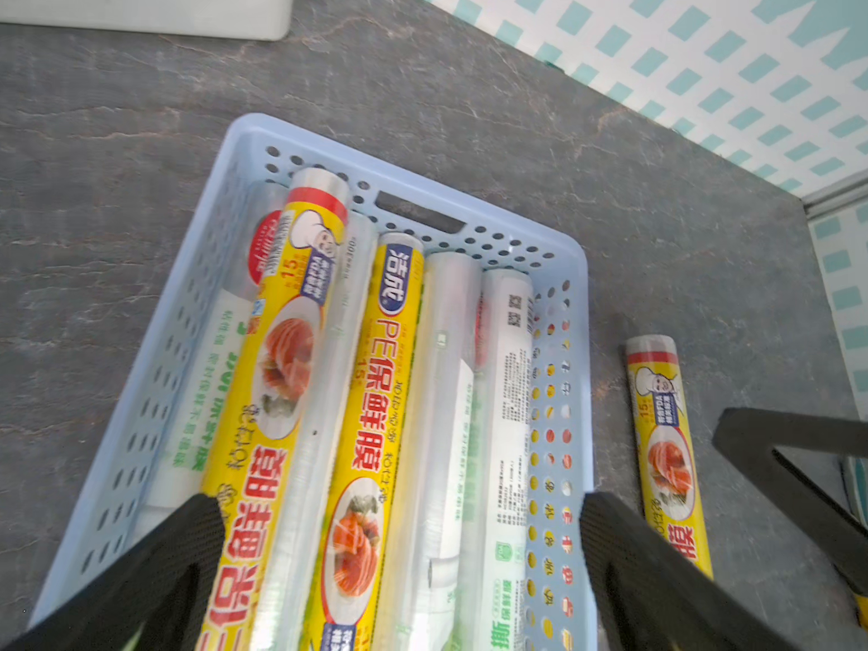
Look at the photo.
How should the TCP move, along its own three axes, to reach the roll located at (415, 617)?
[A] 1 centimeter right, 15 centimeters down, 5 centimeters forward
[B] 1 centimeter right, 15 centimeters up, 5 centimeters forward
[A] 1 centimeter right, 15 centimeters down, 5 centimeters forward
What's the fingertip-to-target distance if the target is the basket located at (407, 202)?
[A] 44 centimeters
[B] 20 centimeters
[B] 20 centimeters
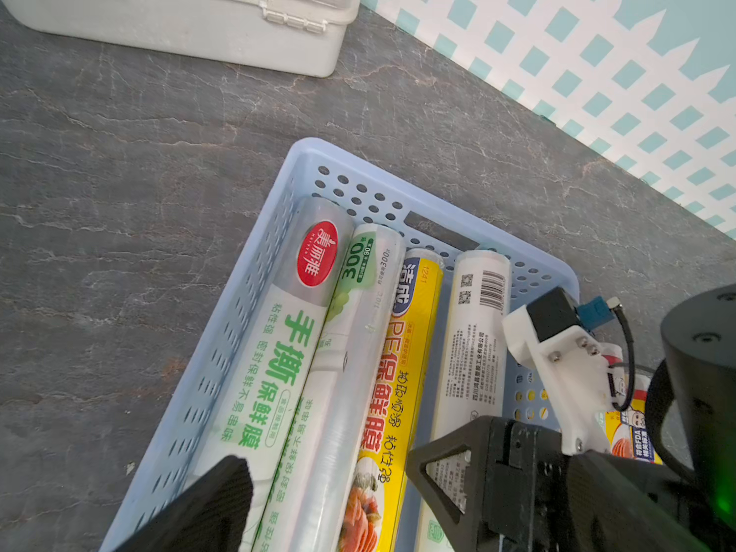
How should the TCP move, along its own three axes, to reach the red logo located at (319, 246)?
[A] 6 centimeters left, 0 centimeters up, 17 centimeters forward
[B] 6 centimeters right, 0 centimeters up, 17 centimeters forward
[A] 6 centimeters left, 0 centimeters up, 17 centimeters forward
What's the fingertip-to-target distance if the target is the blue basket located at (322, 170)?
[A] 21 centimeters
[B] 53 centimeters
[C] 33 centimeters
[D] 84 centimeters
[A] 21 centimeters
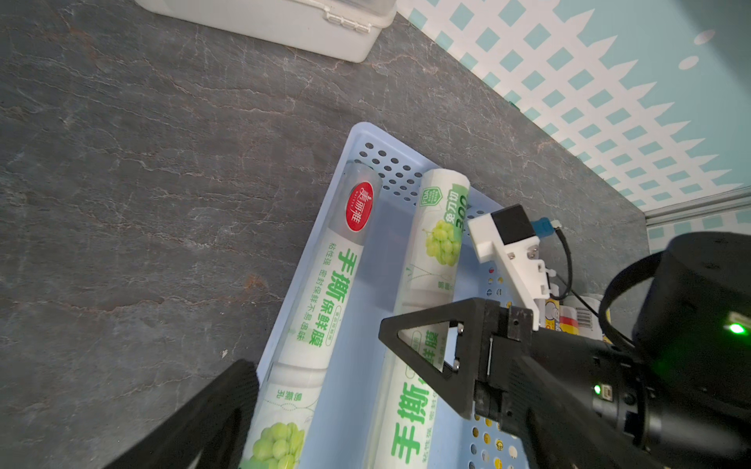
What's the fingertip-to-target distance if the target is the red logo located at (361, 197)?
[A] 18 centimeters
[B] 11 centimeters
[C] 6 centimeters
[A] 18 centimeters
